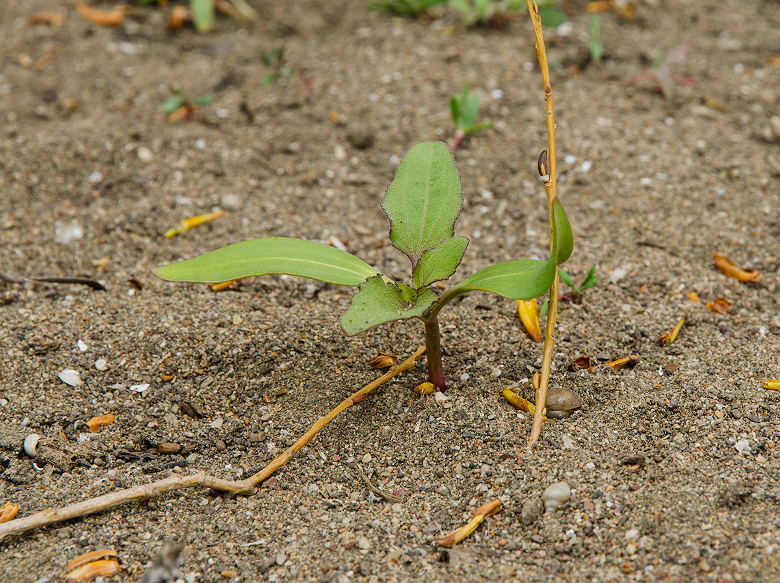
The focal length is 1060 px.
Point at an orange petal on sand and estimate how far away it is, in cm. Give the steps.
Position in the image: (471, 524)
Opposite edges: (439, 546), (500, 500)
Apparent span = √((500 - 439)² + (546 - 500)²) = 76 px
True span ≈ 1.5 cm
Depth = focal length · true span / apparent span = 1060 · 1.5 / 76 = 20.9 cm
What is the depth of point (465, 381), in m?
0.244
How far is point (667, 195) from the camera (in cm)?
30.4
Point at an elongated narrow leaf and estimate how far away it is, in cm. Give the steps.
Position in the image: (270, 263)
Opposite edges: (152, 270), (375, 270)
Apparent span = 375 - 152 = 223 px
True span ≈ 4.6 cm
Depth = focal length · true span / apparent span = 1060 · 4.6 / 223 = 21.9 cm
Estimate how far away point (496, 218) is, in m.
0.300
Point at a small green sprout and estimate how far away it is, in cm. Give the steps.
Position in the image: (411, 235)
Opposite edges: (152, 270), (570, 245)
Apparent span = √((570 - 152)² + (270 - 245)²) = 419 px
True span ≈ 8.7 cm
Depth = focal length · true span / apparent span = 1060 · 8.7 / 419 = 22.0 cm
